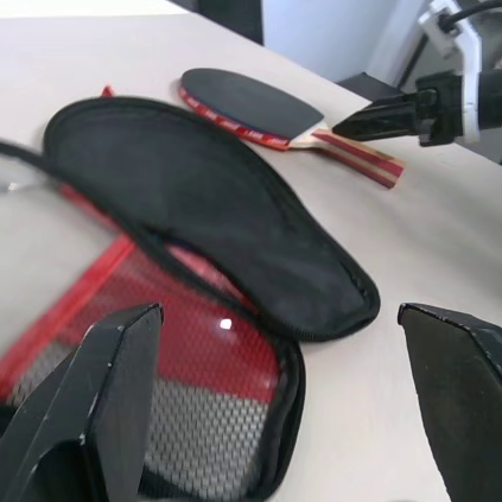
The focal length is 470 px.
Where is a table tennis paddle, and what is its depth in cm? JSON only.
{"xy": [264, 115], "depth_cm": 49.2}
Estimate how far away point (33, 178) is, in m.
0.282
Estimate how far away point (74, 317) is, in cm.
21.0
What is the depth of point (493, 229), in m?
0.461
